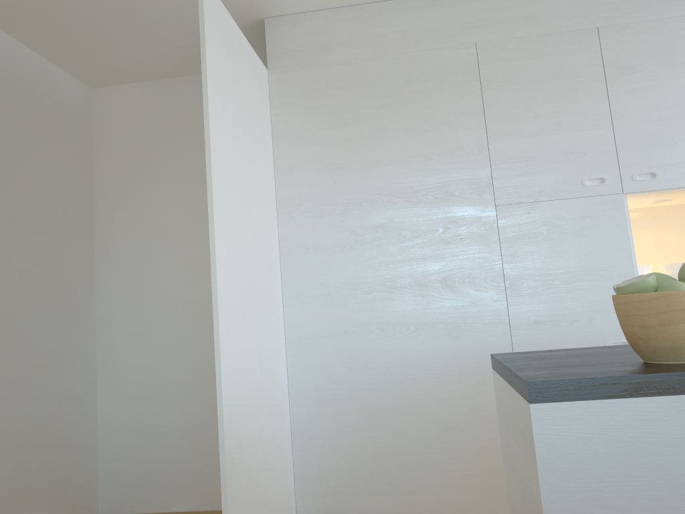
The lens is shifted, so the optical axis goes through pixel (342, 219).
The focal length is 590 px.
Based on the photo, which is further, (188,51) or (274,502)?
(188,51)

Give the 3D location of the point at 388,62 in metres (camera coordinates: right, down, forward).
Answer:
(0.24, -0.82, 3.09)

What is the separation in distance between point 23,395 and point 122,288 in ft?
2.94

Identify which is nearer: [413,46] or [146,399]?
[413,46]

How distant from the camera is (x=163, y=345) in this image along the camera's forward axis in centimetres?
367

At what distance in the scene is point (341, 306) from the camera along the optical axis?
295cm

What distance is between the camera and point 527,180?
2.91 m

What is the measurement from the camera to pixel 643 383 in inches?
41.7

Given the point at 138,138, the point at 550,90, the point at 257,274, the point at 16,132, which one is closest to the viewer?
the point at 257,274

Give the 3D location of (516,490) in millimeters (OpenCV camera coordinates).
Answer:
(409, 635, 1390)

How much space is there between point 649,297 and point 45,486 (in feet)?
10.4

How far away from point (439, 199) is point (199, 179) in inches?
64.4

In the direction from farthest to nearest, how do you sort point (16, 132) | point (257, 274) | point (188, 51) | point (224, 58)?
point (188, 51), point (16, 132), point (257, 274), point (224, 58)

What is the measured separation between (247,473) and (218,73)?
4.98 feet

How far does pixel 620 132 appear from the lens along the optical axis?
288cm

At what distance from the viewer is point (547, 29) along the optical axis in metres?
3.00

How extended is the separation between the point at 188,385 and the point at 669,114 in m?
3.04

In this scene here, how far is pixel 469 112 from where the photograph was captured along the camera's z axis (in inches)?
118

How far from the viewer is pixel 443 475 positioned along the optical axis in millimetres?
2776

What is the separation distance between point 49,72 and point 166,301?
154 centimetres

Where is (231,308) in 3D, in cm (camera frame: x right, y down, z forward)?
(-41, 33, 218)

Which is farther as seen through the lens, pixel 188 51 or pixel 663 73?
pixel 188 51

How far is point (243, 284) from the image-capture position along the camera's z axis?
7.76 ft
